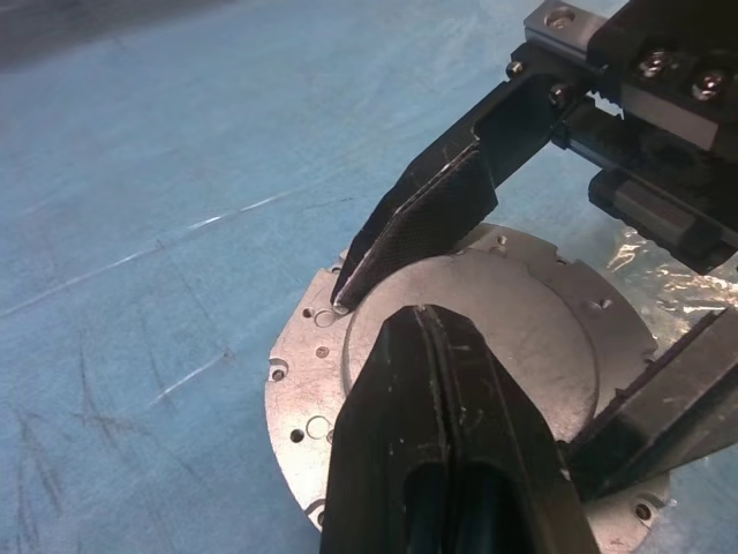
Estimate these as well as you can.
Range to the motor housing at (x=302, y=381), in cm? about 10.9 cm
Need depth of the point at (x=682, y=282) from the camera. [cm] about 15.9 cm
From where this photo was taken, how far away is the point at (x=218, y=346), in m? about 0.159 m
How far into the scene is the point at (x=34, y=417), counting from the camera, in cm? about 14.5 cm
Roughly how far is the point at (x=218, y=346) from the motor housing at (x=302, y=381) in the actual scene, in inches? about 2.4 in
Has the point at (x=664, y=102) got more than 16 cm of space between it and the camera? no
